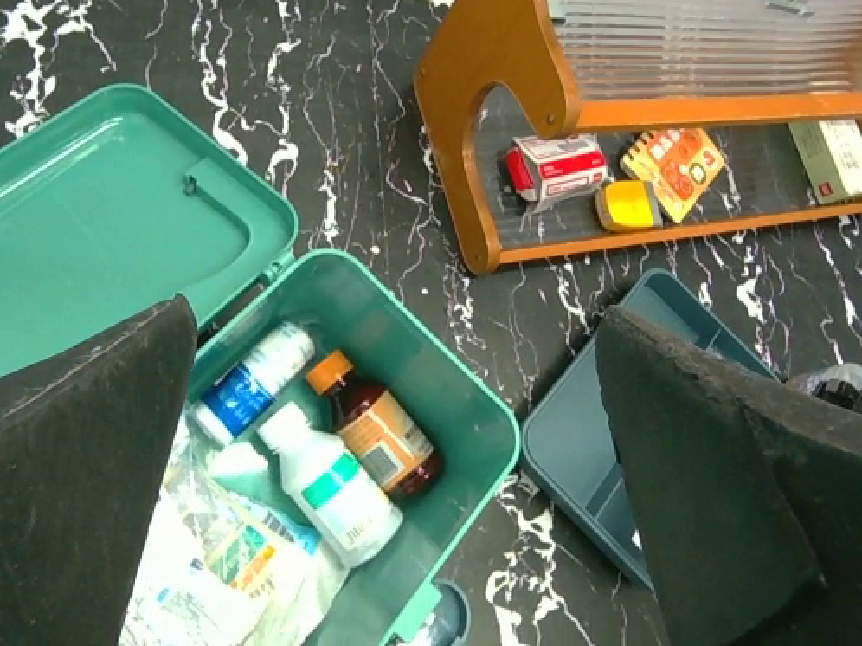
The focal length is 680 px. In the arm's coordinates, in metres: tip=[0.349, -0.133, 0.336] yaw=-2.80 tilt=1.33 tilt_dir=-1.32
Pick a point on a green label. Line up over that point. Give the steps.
Green label: pixel (317, 494)
Spot straight below the gripper: (221, 471)
Offset right in the image ≈ 0.053 m
Offset up in the image ≈ -0.013 m
Image right, in the arm's axes = (cos(yaw), sin(yaw)) = (cos(-2.80), sin(-2.80)) = (-0.942, -0.335)
Image up, in the arm's axes = (-sin(yaw), cos(yaw)) = (0.335, -0.942)
Move = offset right * image right + offset up * image up = 0.053 * (-0.942, -0.335) + (-0.013) * (0.335, -0.942) = (-0.054, -0.006) m
Target = tip + move = (0.349, -0.133) + (-0.054, -0.006) = (0.295, -0.139) m
Distance to move = sqrt((-0.054)^2 + (-0.006)^2) = 0.054 m
Lined up to begin with (within 0.02 m)? 0.054 >= 0.02, so no
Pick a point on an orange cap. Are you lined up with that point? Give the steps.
Orange cap: pixel (333, 368)
Spot straight below the gripper: (221, 471)
Offset right in the image ≈ 0.059 m
Offset up in the image ≈ 0.062 m
Image right, in the arm's axes = (cos(yaw), sin(yaw)) = (cos(-2.80), sin(-2.80)) = (-0.942, -0.335)
Image up, in the arm's axes = (-sin(yaw), cos(yaw)) = (0.335, -0.942)
Move = offset right * image right + offset up * image up = 0.059 * (-0.942, -0.335) + 0.062 * (0.335, -0.942) = (-0.035, -0.078) m
Target = tip + move = (0.349, -0.133) + (-0.035, -0.078) = (0.314, -0.211) m
Distance to move = sqrt((-0.035)^2 + (-0.078)^2) = 0.085 m
Lined up (within 0.02 m)? 0.085 >= 0.02, so no
